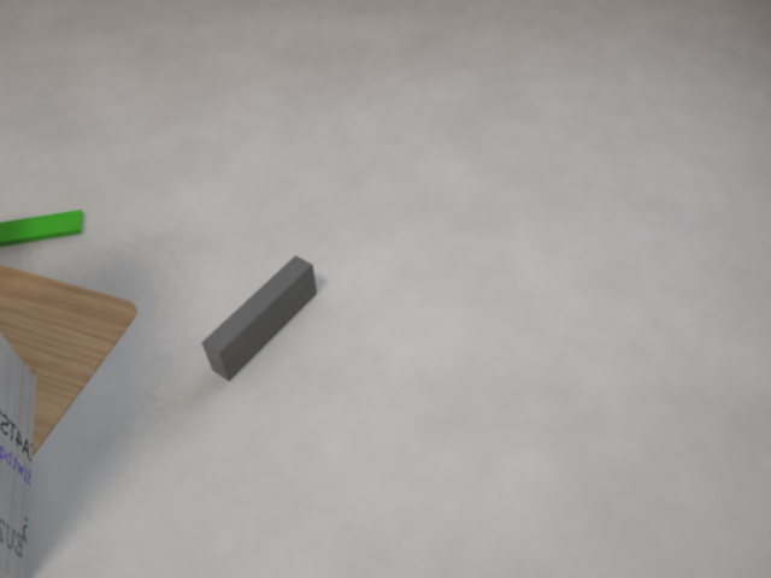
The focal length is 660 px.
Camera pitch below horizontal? 50 deg
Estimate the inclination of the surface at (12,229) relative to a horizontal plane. 0 deg
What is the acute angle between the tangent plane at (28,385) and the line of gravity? 0 deg
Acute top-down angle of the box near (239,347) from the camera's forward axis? 36 deg
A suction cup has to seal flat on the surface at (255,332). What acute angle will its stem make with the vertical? 90 deg
